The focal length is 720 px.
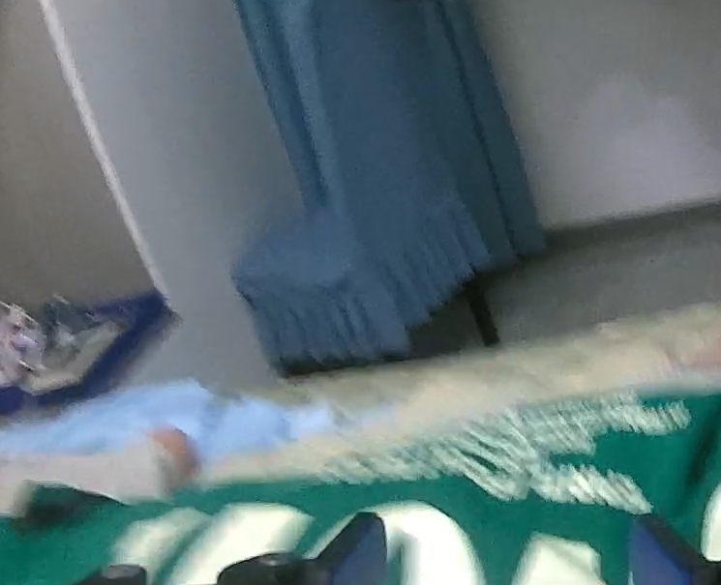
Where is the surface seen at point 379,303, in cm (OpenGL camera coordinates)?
(3.7, -2.0, -137.1)

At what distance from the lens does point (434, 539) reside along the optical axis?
232 mm

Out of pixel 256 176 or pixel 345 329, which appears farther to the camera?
pixel 256 176

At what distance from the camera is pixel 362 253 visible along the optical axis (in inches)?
53.43

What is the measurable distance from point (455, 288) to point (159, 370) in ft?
2.066

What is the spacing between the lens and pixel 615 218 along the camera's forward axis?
1930mm

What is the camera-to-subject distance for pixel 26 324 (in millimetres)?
1496

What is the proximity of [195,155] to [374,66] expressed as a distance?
1.751ft

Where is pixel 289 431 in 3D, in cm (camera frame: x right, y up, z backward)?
(-6.0, -11.3, -58.0)

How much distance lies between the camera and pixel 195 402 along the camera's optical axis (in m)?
0.778

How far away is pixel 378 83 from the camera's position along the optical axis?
1315 millimetres

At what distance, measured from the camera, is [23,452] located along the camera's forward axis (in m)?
0.752

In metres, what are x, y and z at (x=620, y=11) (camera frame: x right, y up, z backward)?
(0.645, 0.756, -1.680)

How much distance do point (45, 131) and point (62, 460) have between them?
0.925m

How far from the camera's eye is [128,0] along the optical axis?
1462 millimetres

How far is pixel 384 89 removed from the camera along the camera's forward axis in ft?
4.350

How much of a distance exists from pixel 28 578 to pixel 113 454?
23.8 cm

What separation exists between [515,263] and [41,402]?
132.7cm

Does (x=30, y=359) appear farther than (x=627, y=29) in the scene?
No

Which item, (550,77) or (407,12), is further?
(550,77)

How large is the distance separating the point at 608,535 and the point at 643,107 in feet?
5.915
